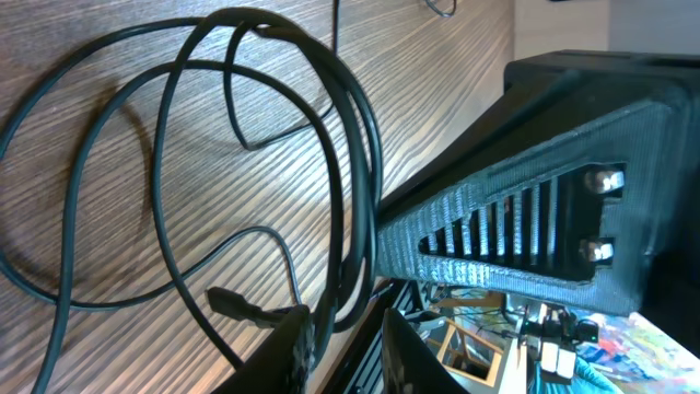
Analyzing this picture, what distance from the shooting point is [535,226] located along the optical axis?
100 mm

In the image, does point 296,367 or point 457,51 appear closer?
point 296,367

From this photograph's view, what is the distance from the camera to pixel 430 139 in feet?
1.481

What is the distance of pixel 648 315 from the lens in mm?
102

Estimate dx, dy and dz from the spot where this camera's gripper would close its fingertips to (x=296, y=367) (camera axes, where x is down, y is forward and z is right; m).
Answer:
(0.002, -0.021, -0.010)

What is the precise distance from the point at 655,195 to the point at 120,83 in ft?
0.647

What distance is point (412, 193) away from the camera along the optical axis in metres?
0.102

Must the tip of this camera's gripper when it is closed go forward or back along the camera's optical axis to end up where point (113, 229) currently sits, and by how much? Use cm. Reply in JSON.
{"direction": "forward", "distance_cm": 6.5}

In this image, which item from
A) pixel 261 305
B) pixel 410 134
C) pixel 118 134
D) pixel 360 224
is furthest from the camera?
pixel 410 134

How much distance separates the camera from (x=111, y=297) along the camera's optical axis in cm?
16.4

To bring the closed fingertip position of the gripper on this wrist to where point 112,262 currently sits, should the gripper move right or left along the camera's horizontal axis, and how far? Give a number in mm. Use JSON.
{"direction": "left", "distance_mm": 109}

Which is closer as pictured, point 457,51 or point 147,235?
point 147,235

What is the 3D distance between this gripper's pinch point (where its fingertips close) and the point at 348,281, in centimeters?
1.3

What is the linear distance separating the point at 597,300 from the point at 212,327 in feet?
0.644

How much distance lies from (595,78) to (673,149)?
0.086 feet

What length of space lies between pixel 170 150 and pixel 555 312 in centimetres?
164.7

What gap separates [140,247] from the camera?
172mm

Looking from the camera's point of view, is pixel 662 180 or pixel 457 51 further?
pixel 457 51

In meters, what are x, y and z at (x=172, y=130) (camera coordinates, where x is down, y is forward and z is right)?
(-0.034, 0.178, -0.090)

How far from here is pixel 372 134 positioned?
10.0cm

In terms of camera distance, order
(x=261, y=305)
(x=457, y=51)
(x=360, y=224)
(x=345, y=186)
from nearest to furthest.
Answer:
(x=360, y=224) → (x=261, y=305) → (x=345, y=186) → (x=457, y=51)

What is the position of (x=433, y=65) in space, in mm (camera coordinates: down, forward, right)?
(-162, 431, 101)

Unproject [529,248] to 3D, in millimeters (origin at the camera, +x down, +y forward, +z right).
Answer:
(15, 103, 52)

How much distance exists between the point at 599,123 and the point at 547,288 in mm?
49

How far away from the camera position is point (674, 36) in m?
0.636

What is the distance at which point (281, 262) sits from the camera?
0.839ft

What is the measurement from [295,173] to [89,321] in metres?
0.145
